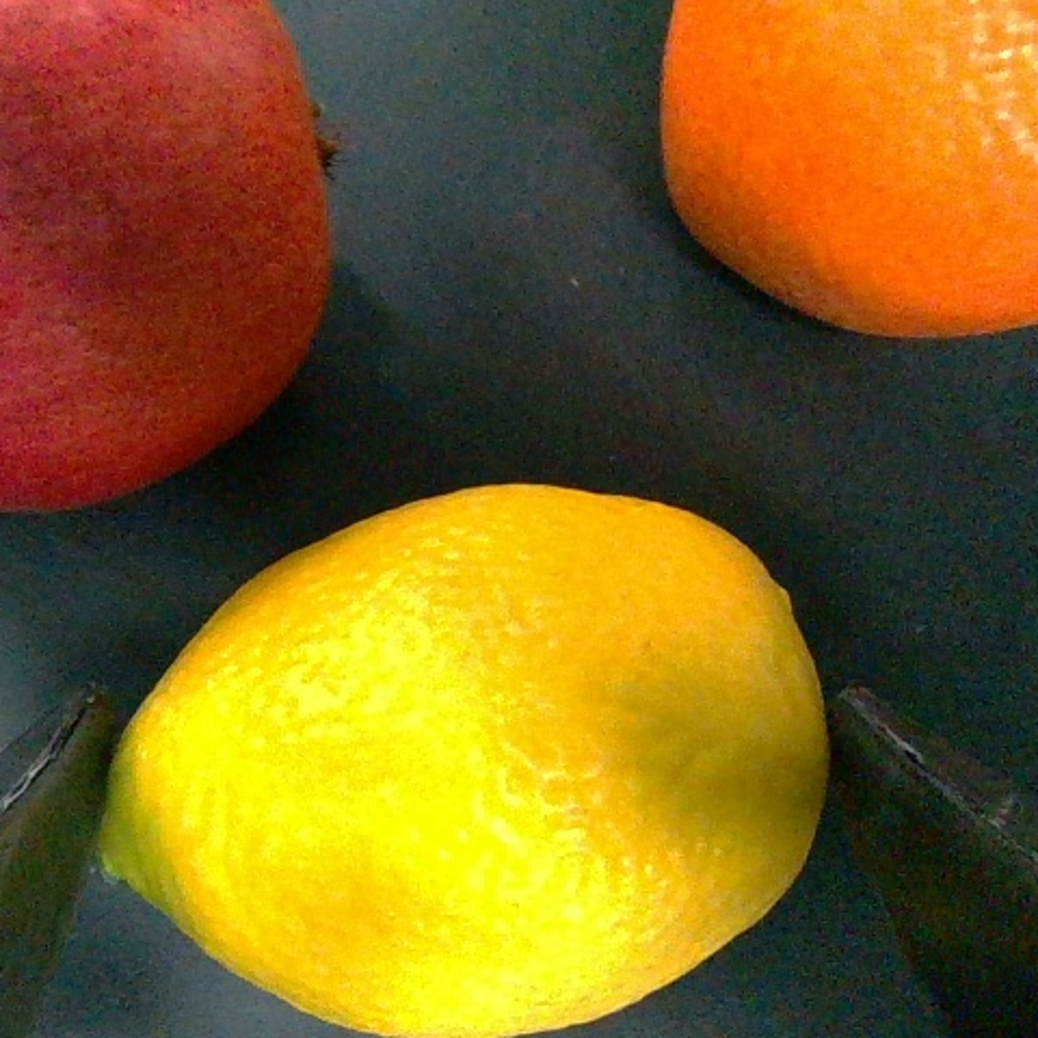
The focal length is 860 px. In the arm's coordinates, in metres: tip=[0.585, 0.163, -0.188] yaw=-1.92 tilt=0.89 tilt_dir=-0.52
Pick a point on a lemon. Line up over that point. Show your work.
Lemon: at (470, 757)
Where the gripper would land: (461, 722)
Gap right in the image: about -0.006 m
Gap up in the image: about -0.005 m
Image right, in the arm's axes = (cos(yaw), sin(yaw)) = (cos(-1.92), sin(-1.92)) = (-0.342, -0.940)
Image up, in the arm's axes = (-sin(yaw), cos(yaw)) = (0.940, -0.342)
Move = gap right * image right + gap up * image up = -0.006 * (-0.342, -0.940) + (-0.005) * (0.940, -0.342) = (-0.003, 0.007) m
Target = tip + move = (0.585, 0.163) + (-0.003, 0.007) = (0.582, 0.170) m
Length of the move = sqrt((-0.003)^2 + 0.007^2) = 0.008 m
Lined up before the move (within 0.02 m)? 0.008 < 0.02, so yes
